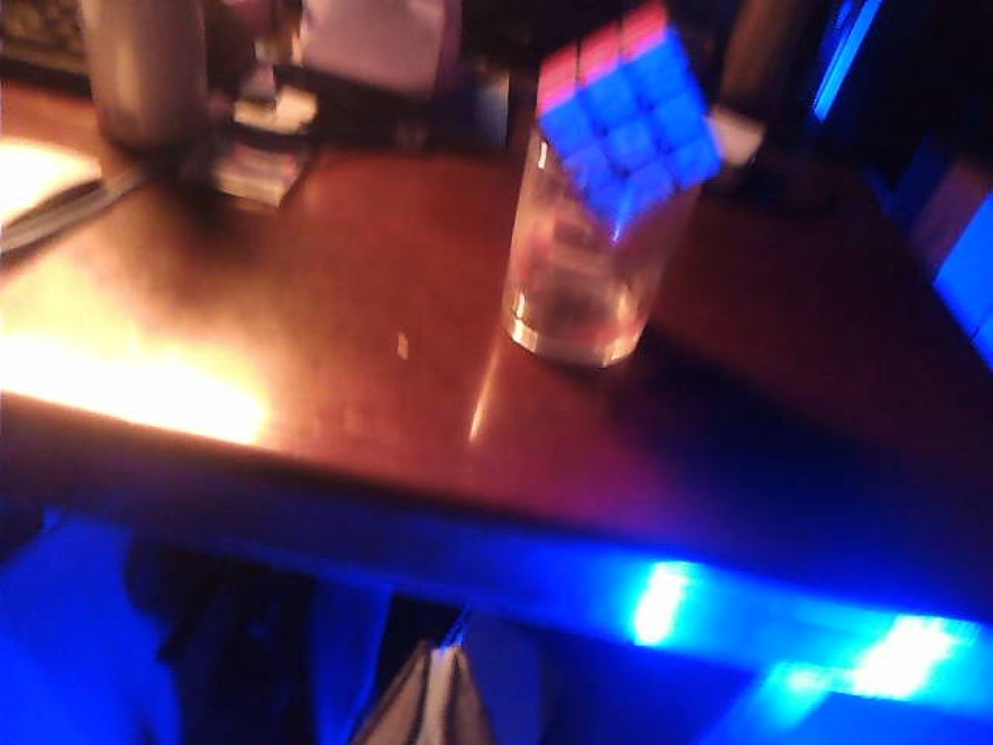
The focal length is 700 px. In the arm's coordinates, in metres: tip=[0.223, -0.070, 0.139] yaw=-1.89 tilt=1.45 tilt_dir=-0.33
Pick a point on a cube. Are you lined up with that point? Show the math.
Cube: pixel (629, 117)
Going straight down, the gripper lands: below the picture
Offset right in the picture ≈ 0.051 m
Offset up in the picture ≈ 0.230 m
Picture right, in the arm's axes = (cos(yaw), sin(yaw)) = (cos(-1.89), sin(-1.89)) = (-0.314, -0.949)
Picture up, in the arm's axes = (-sin(yaw), cos(yaw)) = (0.949, -0.314)
Move = offset right · picture right + offset up · picture up = 0.051 · (-0.314, -0.949) + 0.230 · (0.949, -0.314) = (0.202, -0.121) m
New position = tip + move = (0.223, -0.070) + (0.202, -0.121) = (0.425, -0.191) m
Distance to move = √(0.202² + (-0.121)²) = 0.235 m
Lined up (within 0.02 m)? 0.235 ≥ 0.02, so no
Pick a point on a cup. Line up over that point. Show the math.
Cup: pixel (588, 272)
Going straight down, the gripper lands: below the picture
Offset right in the picture ≈ 0.051 m
Offset up in the picture ≈ 0.226 m
Picture right, in the arm's axes = (cos(yaw), sin(yaw)) = (cos(-1.89), sin(-1.89)) = (-0.314, -0.949)
Picture up, in the arm's axes = (-sin(yaw), cos(yaw)) = (0.949, -0.314)
Move = offset right · picture right + offset up · picture up = 0.051 · (-0.314, -0.949) + 0.226 · (0.949, -0.314) = (0.198, -0.119) m
New position = tip + move = (0.223, -0.070) + (0.198, -0.119) = (0.421, -0.189) m
Distance to move = √(0.198² + (-0.119)²) = 0.231 m
Already lined up (within 0.02 m)? 0.231 ≥ 0.02, so no
